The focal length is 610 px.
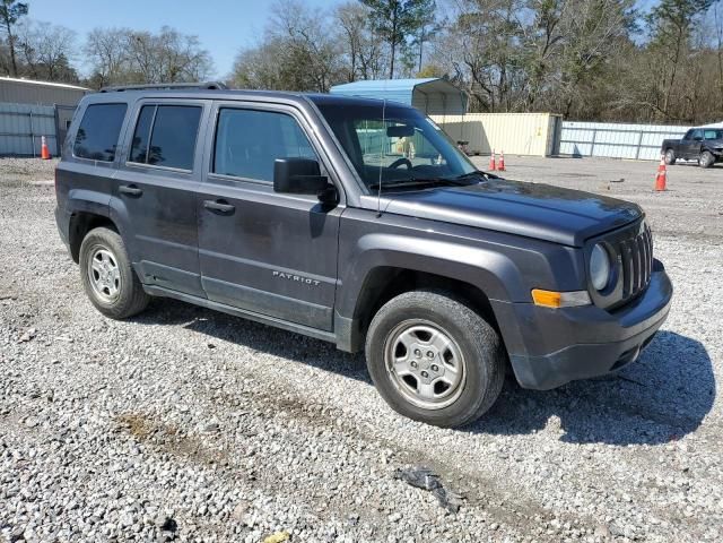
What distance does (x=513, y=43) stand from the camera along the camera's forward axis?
4981cm

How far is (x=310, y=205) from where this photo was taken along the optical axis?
3949 mm

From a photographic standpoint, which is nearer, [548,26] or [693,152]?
[693,152]

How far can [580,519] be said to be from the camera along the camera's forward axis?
2.96m

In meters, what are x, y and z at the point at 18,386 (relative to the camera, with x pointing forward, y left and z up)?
(4.18, 2.37, -0.79)

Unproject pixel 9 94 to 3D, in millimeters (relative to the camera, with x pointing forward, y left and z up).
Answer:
(35844, 20799, 10449)

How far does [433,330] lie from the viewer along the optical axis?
11.9 ft

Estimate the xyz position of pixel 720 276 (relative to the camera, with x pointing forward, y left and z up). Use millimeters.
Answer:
(7320, -4329, -61)

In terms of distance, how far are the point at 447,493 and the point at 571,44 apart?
170 feet

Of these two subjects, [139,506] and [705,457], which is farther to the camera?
[705,457]

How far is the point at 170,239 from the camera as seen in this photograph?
4758mm

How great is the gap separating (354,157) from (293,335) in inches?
75.3

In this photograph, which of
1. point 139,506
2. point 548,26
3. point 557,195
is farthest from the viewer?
point 548,26

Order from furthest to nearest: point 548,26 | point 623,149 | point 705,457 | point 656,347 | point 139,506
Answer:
point 548,26 > point 623,149 > point 656,347 > point 705,457 > point 139,506

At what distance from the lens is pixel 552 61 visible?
49031mm

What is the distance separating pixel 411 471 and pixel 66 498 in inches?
69.3

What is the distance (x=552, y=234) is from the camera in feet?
10.6

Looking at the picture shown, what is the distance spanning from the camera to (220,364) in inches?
183

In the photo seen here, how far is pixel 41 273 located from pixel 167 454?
182 inches

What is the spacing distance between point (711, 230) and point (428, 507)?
32.1 ft

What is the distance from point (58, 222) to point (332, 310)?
3461mm

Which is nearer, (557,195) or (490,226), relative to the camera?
(490,226)

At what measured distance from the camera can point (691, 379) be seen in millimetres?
4516
